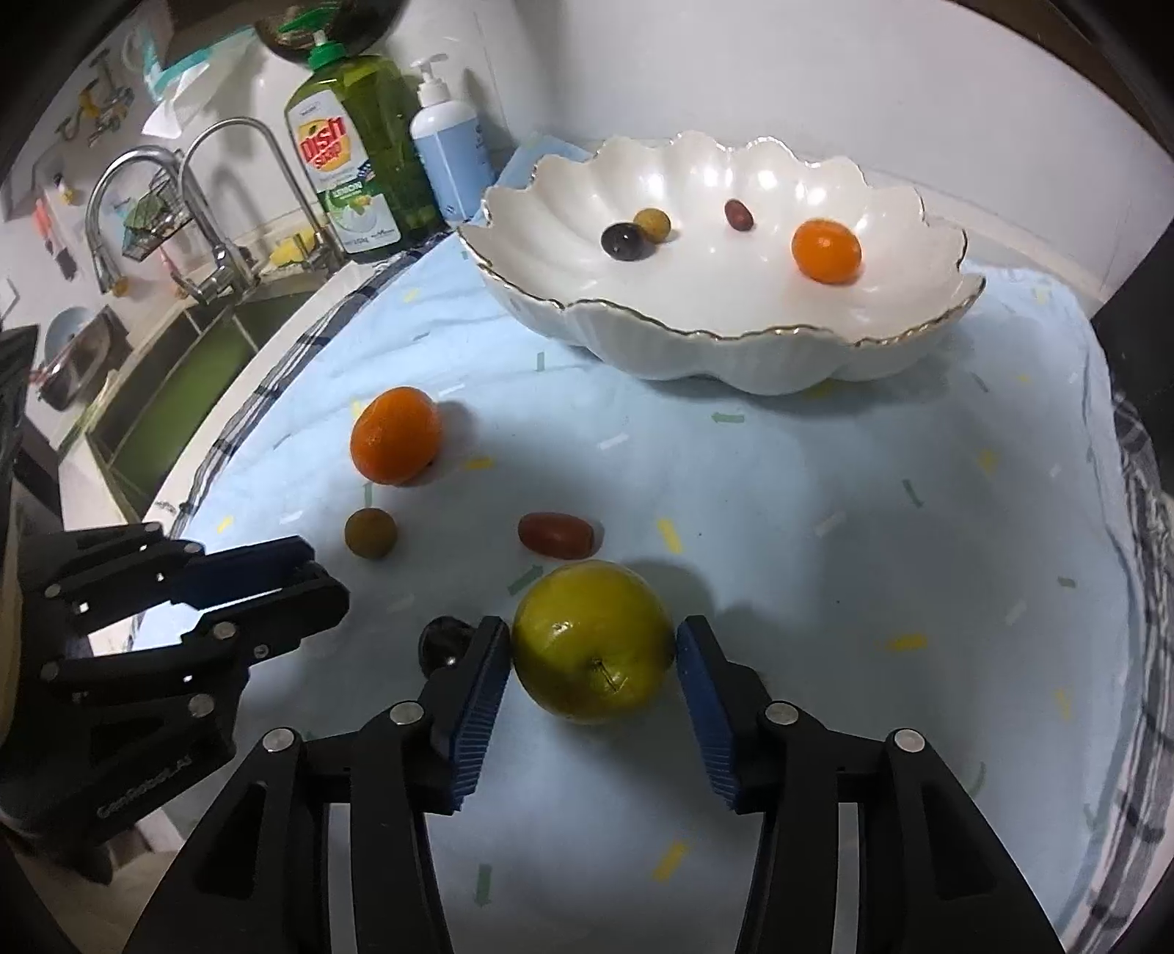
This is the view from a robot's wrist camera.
For grasp planning, which is the physically smaller object: the green apple or the yellow-brown small fruit at <368, 534>? Answer: the yellow-brown small fruit
Toward which side of the frame must the yellow-brown small fruit at <368, 534> be moved to get to the green apple? Say left or right. Answer: right
Which vertical direction in the image is the white scalloped bowl at <719, 303> from the green apple? Answer up or down. Answer: up
To get to the yellow-brown small fruit at <368, 534>, must the white scalloped bowl at <719, 303> move right or left in the picture? Answer: left
Vertically in the frame, which direction is the white scalloped bowl at <719, 303> from the yellow-brown small fruit at <368, 534>: down or up? Answer: up
